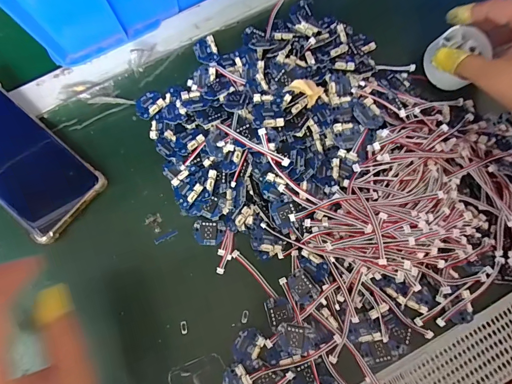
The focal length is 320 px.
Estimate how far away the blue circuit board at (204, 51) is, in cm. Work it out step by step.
Endpoints: (202, 37), (211, 63)
True span ~ 2.8 cm
Apparent span = sqrt((211 - 202)**2 + (63 - 37)**2) = 28 px
Depth = focal length * true span / apparent span = 320 * 2.8 / 28 = 32.0 cm
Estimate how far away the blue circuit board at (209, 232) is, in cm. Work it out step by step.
Endpoints: (192, 229), (226, 229)
True span ~ 3.0 cm
Apparent span = 226 - 192 = 34 px
Depth = focal length * true span / apparent span = 320 * 3.0 / 34 = 28.2 cm
